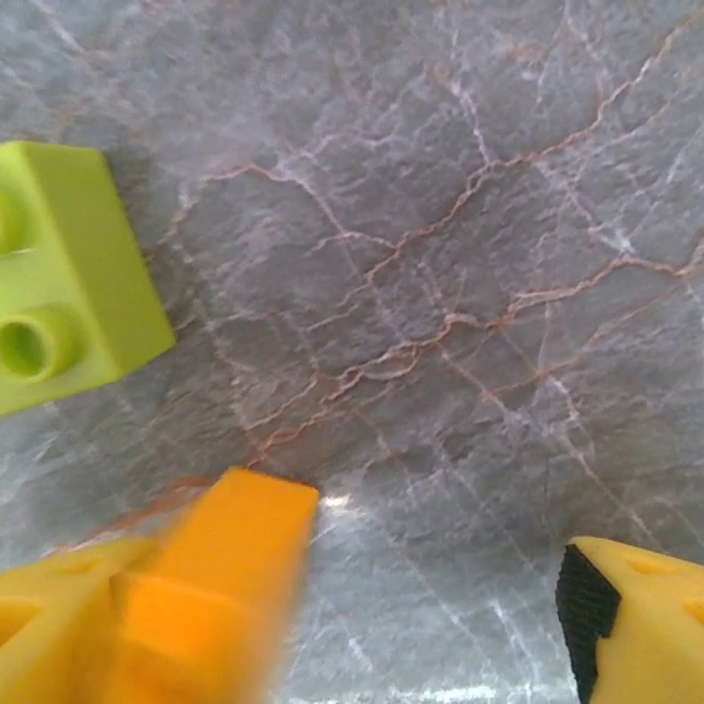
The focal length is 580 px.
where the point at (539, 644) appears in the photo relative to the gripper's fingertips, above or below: below
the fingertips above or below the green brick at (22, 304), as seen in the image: below
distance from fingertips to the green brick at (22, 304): 63 millimeters
